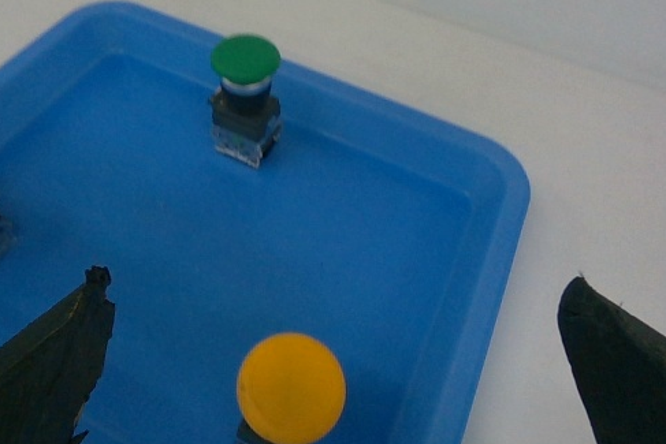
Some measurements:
depth from camera for the yellow button
(in meters)
Around 0.188 m
what correction lines the end effector up with the yellow button? horizontal and vertical
(in meters)
Left 0.008 m and down 0.087 m
